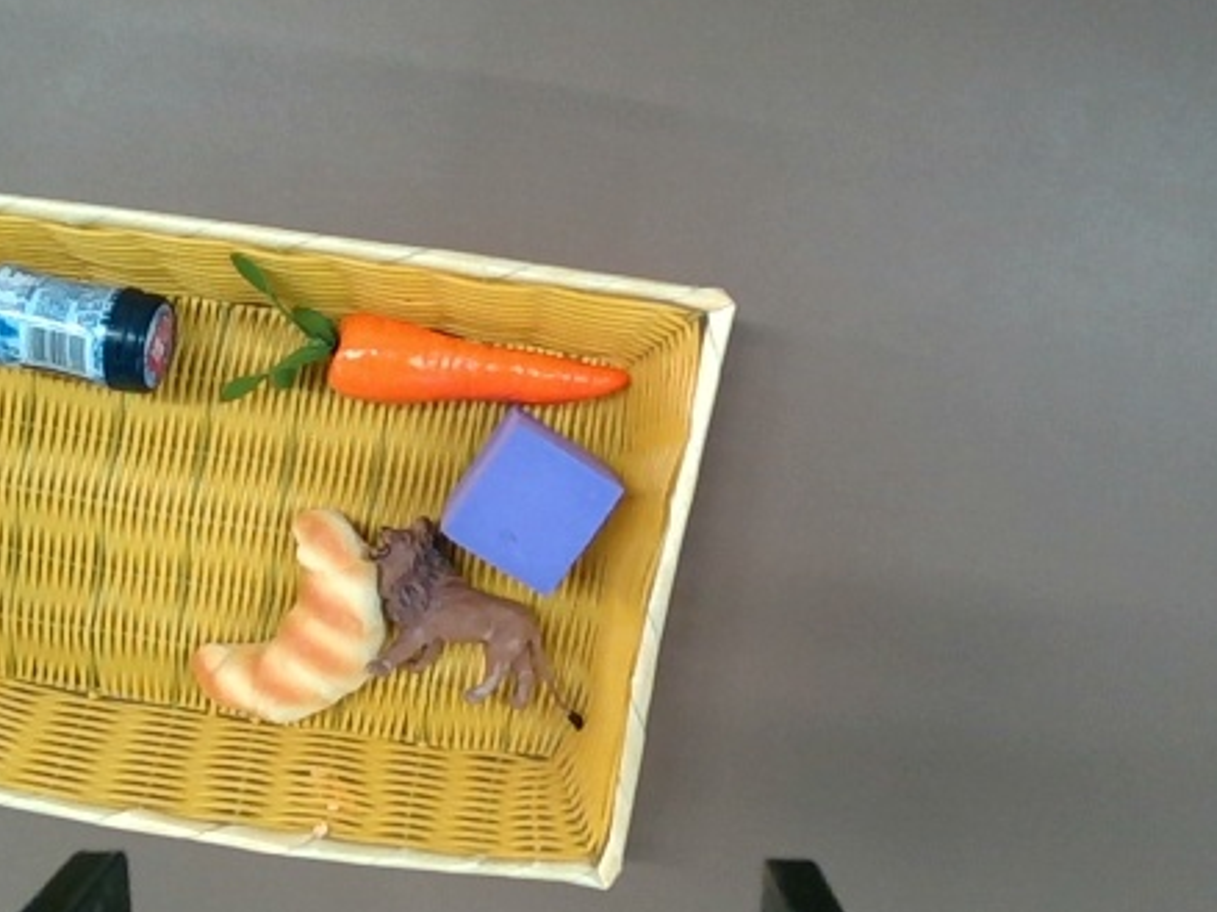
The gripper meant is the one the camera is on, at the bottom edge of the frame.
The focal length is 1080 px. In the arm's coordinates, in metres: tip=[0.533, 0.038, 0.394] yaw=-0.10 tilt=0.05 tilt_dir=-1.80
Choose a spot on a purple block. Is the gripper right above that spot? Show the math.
Purple block: pixel (530, 503)
Where the gripper would land: (501, 501)
Offset right in the image: about 0.013 m
Offset up in the image: about -0.001 m
Image right, in the arm's axes = (cos(yaw), sin(yaw)) = (cos(-0.10), sin(-0.10)) = (0.995, -0.100)
Image up, in the arm's axes = (-sin(yaw), cos(yaw)) = (0.100, 0.995)
Move = offset right * image right + offset up * image up = 0.013 * (0.995, -0.100) + (-0.001) * (0.100, 0.995) = (0.013, -0.002) m
Goal = tip + move = (0.533, 0.038) + (0.013, -0.002) = (0.546, 0.036) m
Length of the move = sqrt(0.013^2 + (-0.002)^2) = 0.013 m
Lined up (within 0.02 m)? 0.013 < 0.02, so yes
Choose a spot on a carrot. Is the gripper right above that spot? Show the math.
Carrot: pixel (389, 361)
Where the gripper would land: (501, 501)
Offset right in the image: about -0.053 m
Offset up in the image: about 0.063 m
Image right, in the arm's axes = (cos(yaw), sin(yaw)) = (cos(-0.10), sin(-0.10)) = (0.995, -0.100)
Image up, in the arm's axes = (-sin(yaw), cos(yaw)) = (0.100, 0.995)
Move = offset right * image right + offset up * image up = -0.053 * (0.995, -0.100) + 0.063 * (0.100, 0.995) = (-0.046, 0.068) m
Goal = tip + move = (0.533, 0.038) + (-0.046, 0.068) = (0.487, 0.106) m
Length of the move = sqrt((-0.046)^2 + 0.068^2) = 0.082 m
Lined up (within 0.02 m)? 0.082 >= 0.02, so no
